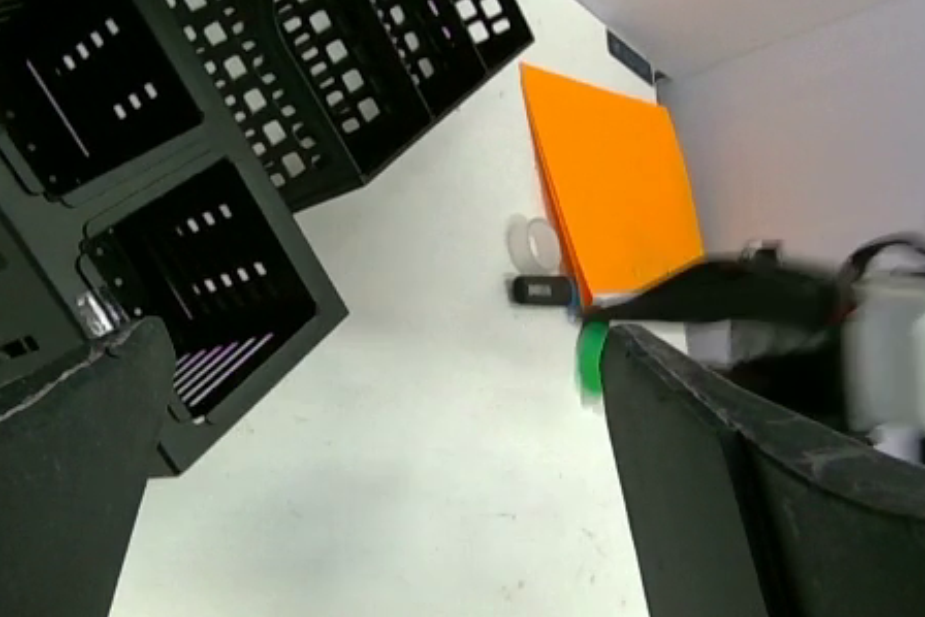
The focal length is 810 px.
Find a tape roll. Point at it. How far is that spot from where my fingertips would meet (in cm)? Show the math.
Where the fingertips would meet: pixel (382, 338), depth: about 14.9 cm
Tape roll: pixel (531, 238), depth: about 71.2 cm
Forward = object depth - fingertip depth = 71.2 - 14.9 = 56.3 cm
Right of the fingertips: about 11.0 cm
Down from the fingertips: about -2.5 cm
Total distance = sqrt(forward^2 + right^2 + down^2) = sqrt(56.3^2 + 11.0^2 + (-2.5)^2) = 57.4 cm
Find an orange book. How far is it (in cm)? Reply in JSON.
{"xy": [614, 172], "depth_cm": 85.1}
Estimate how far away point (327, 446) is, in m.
0.498
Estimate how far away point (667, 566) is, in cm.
11.2
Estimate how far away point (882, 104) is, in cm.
88.7
